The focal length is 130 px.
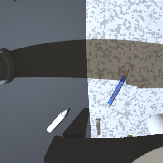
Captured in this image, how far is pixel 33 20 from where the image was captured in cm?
25.3

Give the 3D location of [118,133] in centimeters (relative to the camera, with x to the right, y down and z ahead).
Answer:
(8.5, 12.7, 28.4)

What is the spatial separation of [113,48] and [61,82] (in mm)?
128

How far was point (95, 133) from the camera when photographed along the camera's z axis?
29.5 centimetres

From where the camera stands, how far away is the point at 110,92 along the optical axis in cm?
26.0

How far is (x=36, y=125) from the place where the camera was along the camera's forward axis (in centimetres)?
32.5

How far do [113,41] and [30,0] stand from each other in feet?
0.694

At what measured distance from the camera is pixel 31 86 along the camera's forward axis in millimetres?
294

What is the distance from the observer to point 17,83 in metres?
0.301

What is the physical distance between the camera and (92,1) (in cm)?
21.9

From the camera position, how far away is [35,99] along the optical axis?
0.302 metres

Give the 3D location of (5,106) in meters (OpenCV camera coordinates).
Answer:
(-0.227, 0.070, 0.333)

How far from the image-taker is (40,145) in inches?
13.60

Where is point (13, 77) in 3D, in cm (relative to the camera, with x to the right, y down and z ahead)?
(-17.4, -1.1, 29.9)
